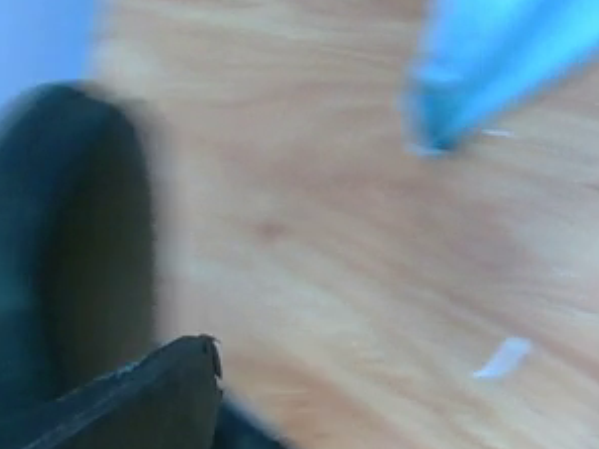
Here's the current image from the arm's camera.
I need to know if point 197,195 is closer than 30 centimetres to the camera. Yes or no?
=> no
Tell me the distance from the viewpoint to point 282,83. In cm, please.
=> 57.0 centimetres
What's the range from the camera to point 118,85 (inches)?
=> 31.0 inches
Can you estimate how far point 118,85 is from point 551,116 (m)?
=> 0.488 metres
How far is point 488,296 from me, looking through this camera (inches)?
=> 15.9 inches
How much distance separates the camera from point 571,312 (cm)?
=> 36.1 centimetres
